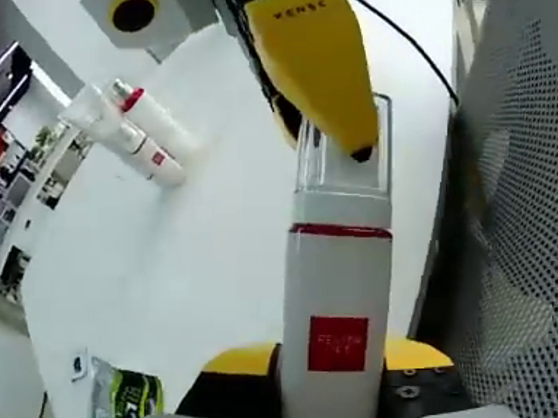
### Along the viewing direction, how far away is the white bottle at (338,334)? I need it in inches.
2.8 inches, roughly.

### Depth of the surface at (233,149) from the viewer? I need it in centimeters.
Estimated at 37.7 centimeters.

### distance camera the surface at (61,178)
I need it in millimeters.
I'd estimate 3862 millimeters.

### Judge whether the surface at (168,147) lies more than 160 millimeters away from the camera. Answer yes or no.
Yes

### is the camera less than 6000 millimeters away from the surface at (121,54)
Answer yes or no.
Yes

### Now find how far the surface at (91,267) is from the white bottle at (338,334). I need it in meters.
About 0.509 meters apart.

